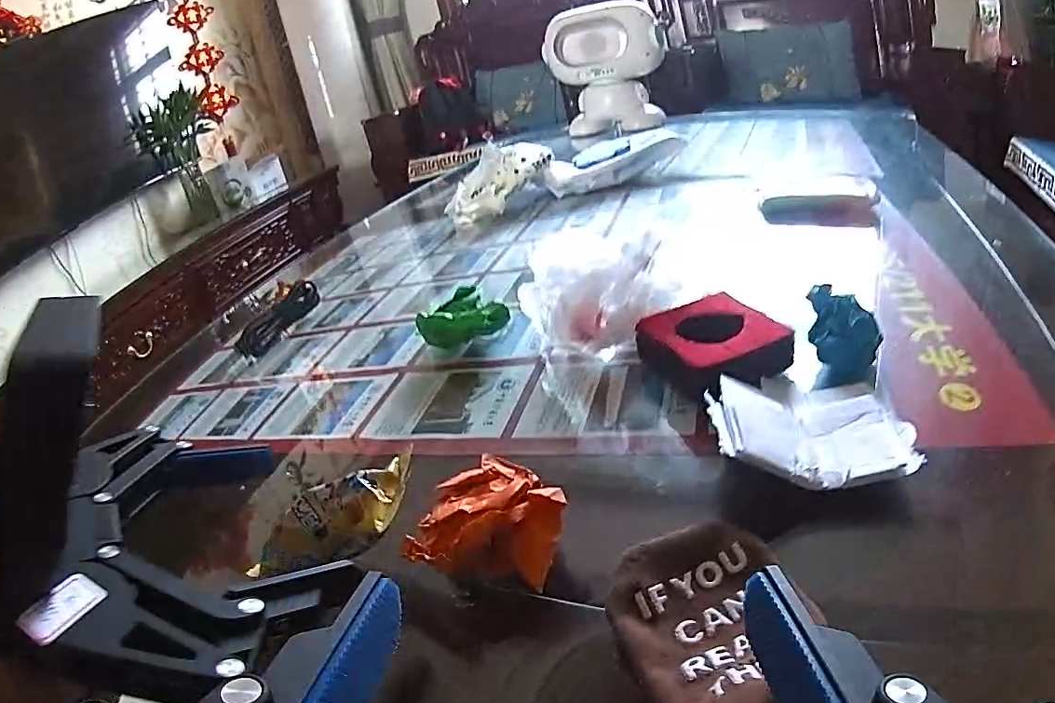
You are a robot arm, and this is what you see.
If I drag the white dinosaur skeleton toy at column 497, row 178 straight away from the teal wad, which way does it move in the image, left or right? left
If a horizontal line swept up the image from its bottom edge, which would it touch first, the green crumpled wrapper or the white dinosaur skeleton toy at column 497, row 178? the green crumpled wrapper
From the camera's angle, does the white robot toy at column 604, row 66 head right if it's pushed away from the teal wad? no
